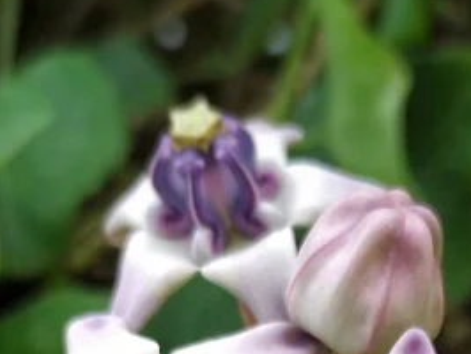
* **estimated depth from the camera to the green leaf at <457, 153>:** 12.0 inches
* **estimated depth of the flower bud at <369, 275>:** 7.7 inches
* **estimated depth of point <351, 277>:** 7.6 inches
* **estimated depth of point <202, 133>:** 8.8 inches
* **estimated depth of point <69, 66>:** 12.5 inches
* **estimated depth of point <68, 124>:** 12.2 inches
